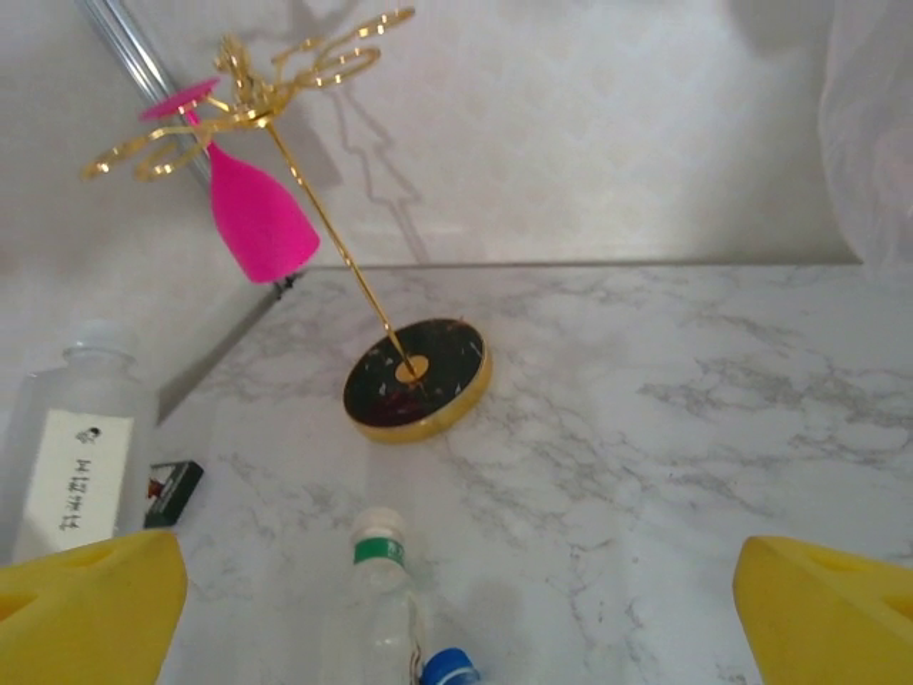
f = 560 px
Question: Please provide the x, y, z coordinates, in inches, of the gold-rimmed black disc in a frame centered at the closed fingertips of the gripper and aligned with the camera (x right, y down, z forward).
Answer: (-2.3, 0.8, 17.0)

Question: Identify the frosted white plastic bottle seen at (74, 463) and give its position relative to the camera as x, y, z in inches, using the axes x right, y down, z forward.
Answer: (-6.6, 2.0, 9.6)

